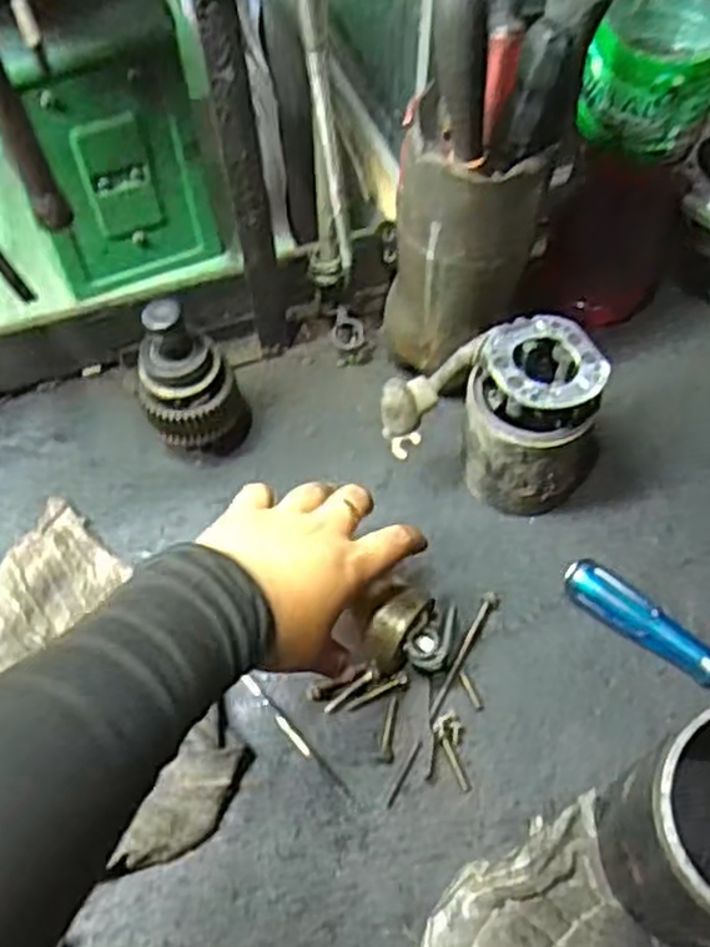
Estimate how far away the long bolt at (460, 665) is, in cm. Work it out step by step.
Edges: (494, 594), (434, 722)
Real size ≈ 8.7 cm
Size in pixels = √((494 − 434)² + (722 − 594)²) = 141 px
Focal length ≈ 860 px
Distance from the camera = focal length × real size ÷ size in pixels = 860 × 8.7 ÷ 141 = 53.1 cm
